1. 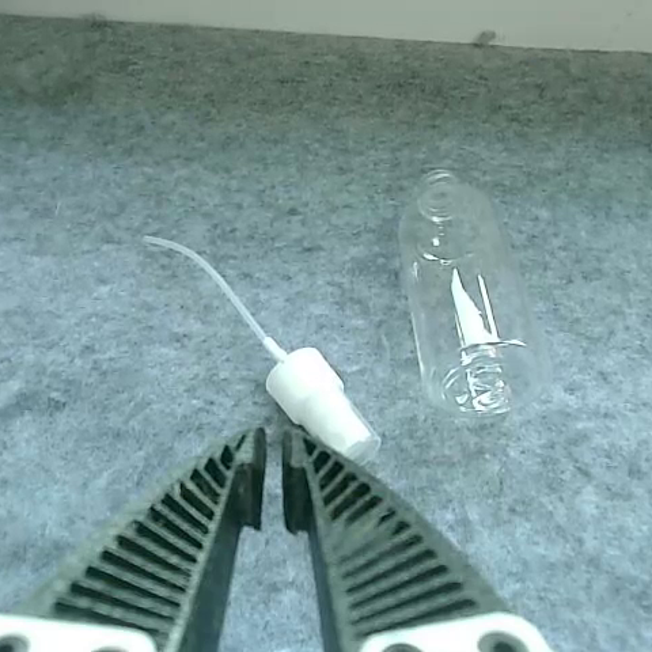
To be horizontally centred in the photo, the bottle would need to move left.
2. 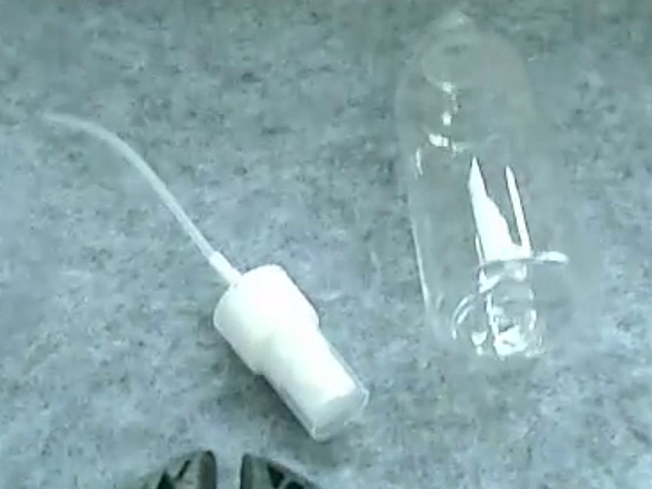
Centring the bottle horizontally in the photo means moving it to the left.
